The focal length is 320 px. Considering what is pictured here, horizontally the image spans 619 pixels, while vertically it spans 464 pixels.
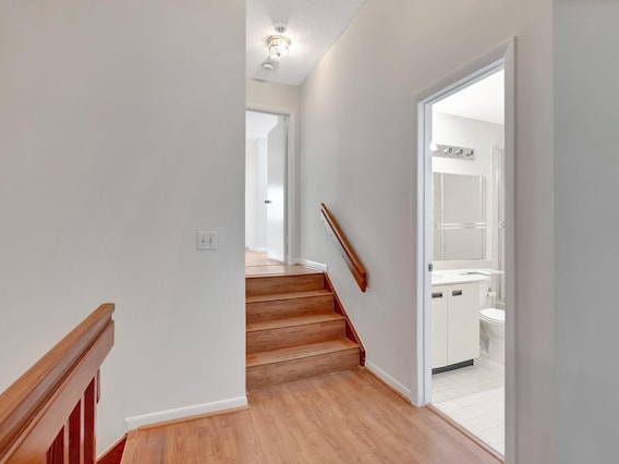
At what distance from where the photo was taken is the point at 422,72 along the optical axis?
2.01 metres

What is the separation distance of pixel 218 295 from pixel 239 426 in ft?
2.63

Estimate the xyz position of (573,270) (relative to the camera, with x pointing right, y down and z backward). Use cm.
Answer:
(91, 13, -106)

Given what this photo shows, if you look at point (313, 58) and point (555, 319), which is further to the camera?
point (313, 58)

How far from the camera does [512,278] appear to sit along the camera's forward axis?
4.69 feet

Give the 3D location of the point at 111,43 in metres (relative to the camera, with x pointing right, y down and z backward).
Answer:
(-1.15, -1.11, -1.91)

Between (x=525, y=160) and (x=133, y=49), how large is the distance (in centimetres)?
224

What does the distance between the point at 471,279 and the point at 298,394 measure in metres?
1.70

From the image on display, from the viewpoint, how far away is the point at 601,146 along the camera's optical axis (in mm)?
913

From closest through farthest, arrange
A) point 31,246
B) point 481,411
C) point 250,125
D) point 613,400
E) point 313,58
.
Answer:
1. point 613,400
2. point 31,246
3. point 481,411
4. point 313,58
5. point 250,125

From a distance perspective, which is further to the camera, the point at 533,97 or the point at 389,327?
the point at 389,327

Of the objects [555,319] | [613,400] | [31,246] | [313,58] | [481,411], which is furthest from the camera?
[313,58]

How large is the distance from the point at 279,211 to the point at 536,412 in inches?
137

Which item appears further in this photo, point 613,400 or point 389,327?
point 389,327

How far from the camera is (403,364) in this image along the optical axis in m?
2.19

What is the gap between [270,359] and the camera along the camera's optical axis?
249 cm

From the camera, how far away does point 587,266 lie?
0.98 m

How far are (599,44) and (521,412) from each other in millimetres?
1454

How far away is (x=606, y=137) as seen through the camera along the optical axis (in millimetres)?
890

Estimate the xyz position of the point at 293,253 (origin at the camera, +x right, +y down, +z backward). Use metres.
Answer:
(-0.20, 0.28, -4.15)

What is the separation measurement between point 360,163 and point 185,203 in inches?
57.8

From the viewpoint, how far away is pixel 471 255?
341 centimetres

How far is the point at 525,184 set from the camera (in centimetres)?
137
